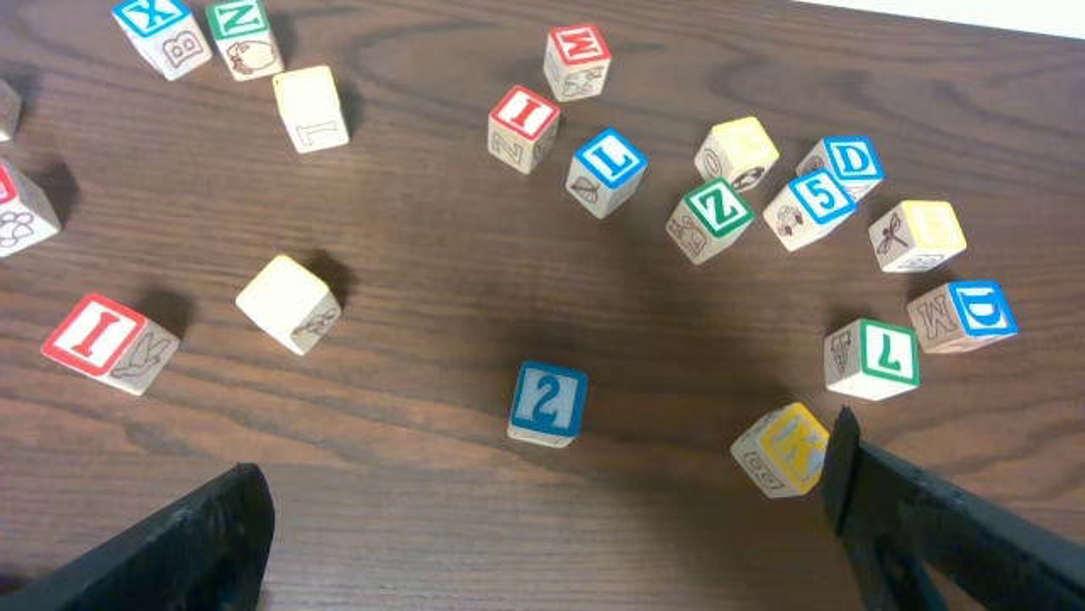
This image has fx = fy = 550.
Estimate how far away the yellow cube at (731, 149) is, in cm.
33.2
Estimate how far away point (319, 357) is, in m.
0.267
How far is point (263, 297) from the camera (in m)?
0.243
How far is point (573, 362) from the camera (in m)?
0.280
